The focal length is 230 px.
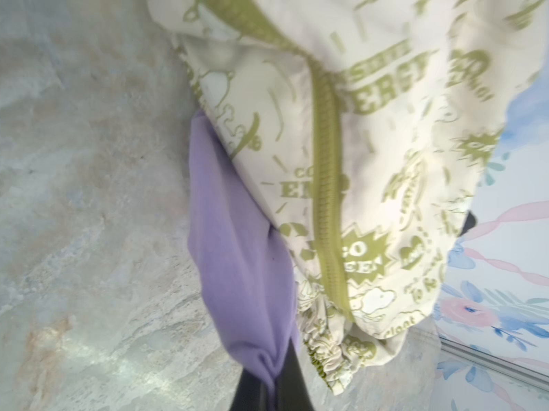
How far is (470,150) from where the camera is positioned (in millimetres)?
182

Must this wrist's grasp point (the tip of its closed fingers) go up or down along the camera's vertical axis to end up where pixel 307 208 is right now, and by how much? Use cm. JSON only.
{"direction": "up", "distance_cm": 5.1}

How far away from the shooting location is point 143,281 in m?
0.159

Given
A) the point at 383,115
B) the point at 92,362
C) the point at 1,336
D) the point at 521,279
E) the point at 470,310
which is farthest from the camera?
the point at 470,310

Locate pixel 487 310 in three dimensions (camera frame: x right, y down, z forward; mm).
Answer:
(526, 242, 572)

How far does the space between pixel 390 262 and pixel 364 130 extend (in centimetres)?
10.3

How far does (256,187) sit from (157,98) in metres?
0.097

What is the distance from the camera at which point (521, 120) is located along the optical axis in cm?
29.1

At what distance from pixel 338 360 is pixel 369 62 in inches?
9.30

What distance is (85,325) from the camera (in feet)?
0.454

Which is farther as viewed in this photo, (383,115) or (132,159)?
(132,159)

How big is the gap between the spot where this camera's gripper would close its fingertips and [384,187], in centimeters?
8.7

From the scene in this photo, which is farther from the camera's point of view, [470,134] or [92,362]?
[470,134]

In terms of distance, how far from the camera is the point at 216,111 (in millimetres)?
134

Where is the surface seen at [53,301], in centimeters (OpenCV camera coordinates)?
(-12.8, 5.2, 12.9)

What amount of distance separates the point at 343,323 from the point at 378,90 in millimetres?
206

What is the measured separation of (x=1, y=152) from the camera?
116 millimetres

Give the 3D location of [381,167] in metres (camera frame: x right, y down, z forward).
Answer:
(0.049, -0.016, 0.106)

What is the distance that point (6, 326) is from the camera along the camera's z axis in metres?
0.117

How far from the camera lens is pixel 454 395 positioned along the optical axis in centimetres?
71.0

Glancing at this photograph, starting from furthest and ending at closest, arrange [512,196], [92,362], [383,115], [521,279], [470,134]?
[521,279] > [512,196] > [470,134] > [92,362] > [383,115]

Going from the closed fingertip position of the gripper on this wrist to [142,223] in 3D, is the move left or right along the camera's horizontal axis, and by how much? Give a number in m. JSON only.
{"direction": "left", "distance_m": 0.089}

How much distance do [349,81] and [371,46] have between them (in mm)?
13

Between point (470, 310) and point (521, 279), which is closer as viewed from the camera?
point (521, 279)

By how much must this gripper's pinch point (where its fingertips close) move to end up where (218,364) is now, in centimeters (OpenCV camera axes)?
(-4.8, 7.9, 10.8)

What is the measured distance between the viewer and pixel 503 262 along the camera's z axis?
0.450m

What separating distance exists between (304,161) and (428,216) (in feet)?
0.409
